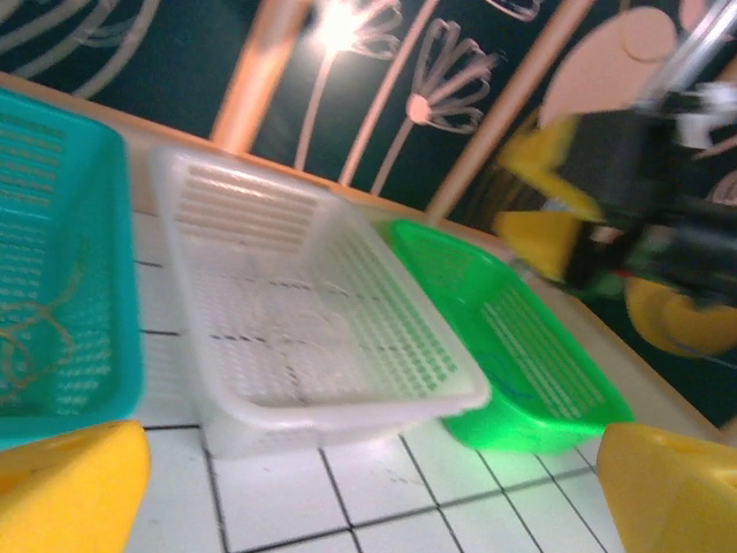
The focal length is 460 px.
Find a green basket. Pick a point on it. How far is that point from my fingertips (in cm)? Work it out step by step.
Where the fingertips would meet: at (373, 444), depth ≈ 9.4 cm
Green basket: at (554, 400), depth ≈ 62.8 cm
Forward = object depth - fingertip depth = 62.8 - 9.4 = 53.4 cm
Right of the fingertips ≈ 25.9 cm
Down from the fingertips ≈ 13.4 cm
Distance = sqrt(forward^2 + right^2 + down^2) = sqrt(53.4^2 + 25.9^2 + 13.4^2) = 60.8 cm
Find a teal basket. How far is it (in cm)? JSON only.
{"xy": [70, 342], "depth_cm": 31.4}
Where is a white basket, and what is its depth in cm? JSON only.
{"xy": [318, 342], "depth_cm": 50.6}
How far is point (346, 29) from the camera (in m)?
0.500
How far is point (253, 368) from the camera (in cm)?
42.8
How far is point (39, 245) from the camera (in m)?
0.409
